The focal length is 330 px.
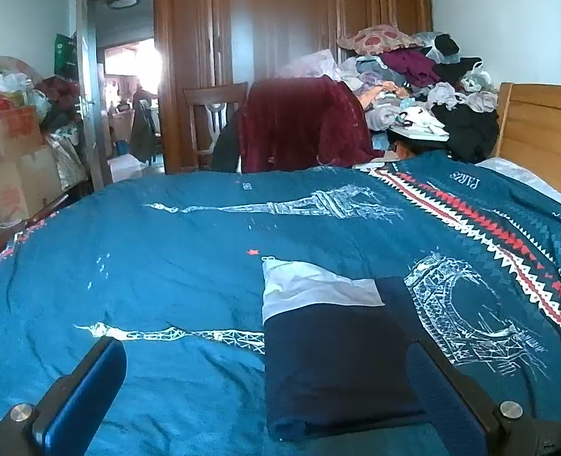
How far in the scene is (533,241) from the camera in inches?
25.96

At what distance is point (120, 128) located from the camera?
5002 millimetres

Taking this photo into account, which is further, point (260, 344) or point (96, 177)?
point (96, 177)

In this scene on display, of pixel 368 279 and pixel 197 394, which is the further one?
pixel 368 279

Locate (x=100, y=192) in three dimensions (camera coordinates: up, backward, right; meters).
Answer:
(0.150, -1.214, -0.728)

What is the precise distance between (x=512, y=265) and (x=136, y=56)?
588.8cm

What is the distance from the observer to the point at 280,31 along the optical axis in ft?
6.407

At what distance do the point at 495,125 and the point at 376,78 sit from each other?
70.1cm

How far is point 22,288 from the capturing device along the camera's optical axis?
22.16 inches

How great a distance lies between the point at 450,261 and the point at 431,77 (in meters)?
1.373

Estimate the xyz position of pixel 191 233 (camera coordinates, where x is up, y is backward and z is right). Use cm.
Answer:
(-1.4, -85.5, -23.4)

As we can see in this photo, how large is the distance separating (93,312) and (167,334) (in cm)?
17.0

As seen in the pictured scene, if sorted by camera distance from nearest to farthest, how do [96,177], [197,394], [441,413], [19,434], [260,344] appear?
1. [19,434]
2. [441,413]
3. [197,394]
4. [260,344]
5. [96,177]

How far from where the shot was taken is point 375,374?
39.4cm

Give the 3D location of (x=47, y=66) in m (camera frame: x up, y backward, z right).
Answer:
(1.356, -2.001, -1.874)

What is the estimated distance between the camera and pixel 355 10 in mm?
1879

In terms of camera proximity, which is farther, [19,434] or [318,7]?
[318,7]

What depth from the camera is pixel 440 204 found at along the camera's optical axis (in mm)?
1001

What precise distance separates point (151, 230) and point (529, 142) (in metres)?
1.521

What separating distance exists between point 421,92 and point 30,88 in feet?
7.544

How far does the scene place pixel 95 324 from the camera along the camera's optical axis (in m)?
0.508

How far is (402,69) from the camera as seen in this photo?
1.653 metres

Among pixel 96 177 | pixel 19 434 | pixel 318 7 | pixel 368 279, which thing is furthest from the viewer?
pixel 96 177
